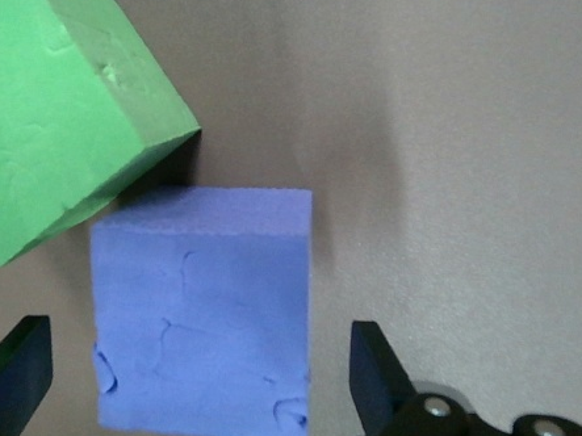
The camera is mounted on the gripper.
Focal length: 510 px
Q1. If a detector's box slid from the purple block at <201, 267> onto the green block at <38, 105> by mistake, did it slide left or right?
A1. Left

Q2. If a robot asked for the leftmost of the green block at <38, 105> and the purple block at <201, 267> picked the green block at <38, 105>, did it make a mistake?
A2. No

